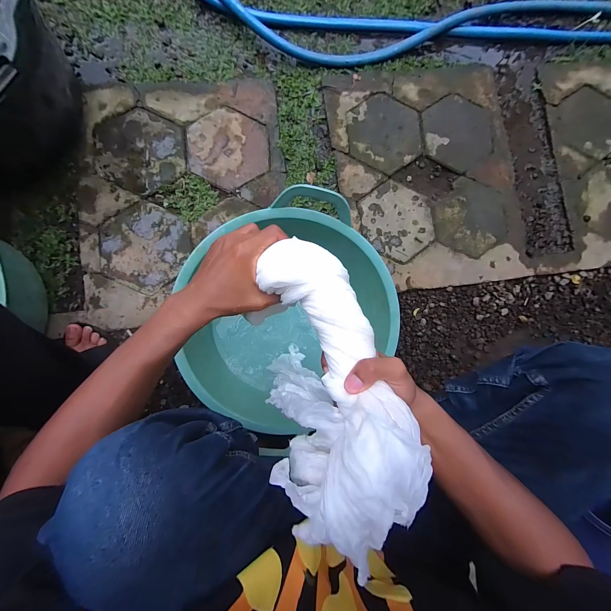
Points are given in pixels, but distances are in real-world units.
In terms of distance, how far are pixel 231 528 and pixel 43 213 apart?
734 mm

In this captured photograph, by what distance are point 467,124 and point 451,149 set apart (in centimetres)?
7.7

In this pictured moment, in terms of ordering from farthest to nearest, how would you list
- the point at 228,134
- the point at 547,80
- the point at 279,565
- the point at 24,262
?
1. the point at 547,80
2. the point at 228,134
3. the point at 24,262
4. the point at 279,565

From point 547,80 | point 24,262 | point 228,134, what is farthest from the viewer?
point 547,80

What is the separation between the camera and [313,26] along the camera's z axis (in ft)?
2.232

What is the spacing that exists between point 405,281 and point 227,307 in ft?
1.631

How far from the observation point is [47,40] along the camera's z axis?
486 millimetres

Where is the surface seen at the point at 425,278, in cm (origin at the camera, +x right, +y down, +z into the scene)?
(29.4, -6.6, 65.8)

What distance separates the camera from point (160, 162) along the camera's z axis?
62.0 cm

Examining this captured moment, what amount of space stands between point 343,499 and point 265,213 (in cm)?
41.5

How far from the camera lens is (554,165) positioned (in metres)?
0.719

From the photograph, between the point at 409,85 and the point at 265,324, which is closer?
the point at 265,324

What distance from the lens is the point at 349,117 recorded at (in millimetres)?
675

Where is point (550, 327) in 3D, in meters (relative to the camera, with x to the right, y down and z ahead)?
(0.641, 0.057, 0.703)

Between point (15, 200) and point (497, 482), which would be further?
point (15, 200)

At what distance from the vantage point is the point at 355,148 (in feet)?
2.196

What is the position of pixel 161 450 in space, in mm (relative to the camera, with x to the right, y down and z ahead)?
(-106, 107, 198)

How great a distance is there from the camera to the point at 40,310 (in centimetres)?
53.0

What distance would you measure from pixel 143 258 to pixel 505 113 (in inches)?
38.96

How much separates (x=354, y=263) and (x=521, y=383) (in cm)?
31.2

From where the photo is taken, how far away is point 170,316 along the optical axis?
0.921 feet

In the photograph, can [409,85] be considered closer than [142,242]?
No

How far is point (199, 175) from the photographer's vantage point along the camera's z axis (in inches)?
24.76
